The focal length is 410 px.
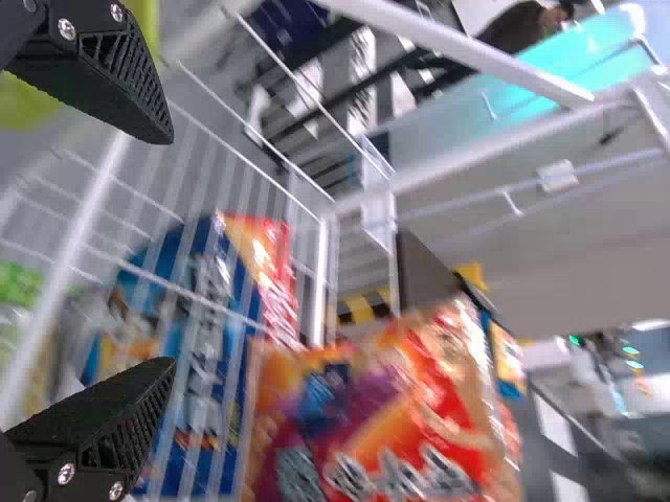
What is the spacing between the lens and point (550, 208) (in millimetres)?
1545

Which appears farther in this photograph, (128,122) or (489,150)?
(489,150)

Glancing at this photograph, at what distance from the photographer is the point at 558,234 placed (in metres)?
1.504

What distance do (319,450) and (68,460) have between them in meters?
0.195

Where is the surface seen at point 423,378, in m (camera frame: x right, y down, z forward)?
(0.058, 0.091, 0.287)

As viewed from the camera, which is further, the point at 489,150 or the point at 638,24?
the point at 638,24

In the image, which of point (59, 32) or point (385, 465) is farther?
point (385, 465)

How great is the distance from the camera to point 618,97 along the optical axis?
37.1 centimetres

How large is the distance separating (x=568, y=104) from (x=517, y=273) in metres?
1.308

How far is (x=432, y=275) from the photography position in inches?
52.97

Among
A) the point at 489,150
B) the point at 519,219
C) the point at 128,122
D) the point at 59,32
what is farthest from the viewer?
the point at 519,219

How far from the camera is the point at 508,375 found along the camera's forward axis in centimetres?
131.6

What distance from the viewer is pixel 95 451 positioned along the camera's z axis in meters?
0.118

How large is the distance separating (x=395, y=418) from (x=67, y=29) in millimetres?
261

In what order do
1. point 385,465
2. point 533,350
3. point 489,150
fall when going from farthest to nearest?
point 533,350, point 489,150, point 385,465

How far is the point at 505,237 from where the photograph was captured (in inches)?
63.85

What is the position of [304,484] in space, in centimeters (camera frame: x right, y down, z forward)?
(-2.4, 16.0, 27.6)

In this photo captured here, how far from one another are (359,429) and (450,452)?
2.34 inches

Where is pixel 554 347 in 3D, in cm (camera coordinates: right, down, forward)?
(115.0, 53.4, 219.8)

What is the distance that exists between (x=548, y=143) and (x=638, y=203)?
47.6 centimetres

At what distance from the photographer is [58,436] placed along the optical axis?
114 mm

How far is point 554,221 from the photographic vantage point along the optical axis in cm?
152.5

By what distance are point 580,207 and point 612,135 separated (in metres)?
0.338
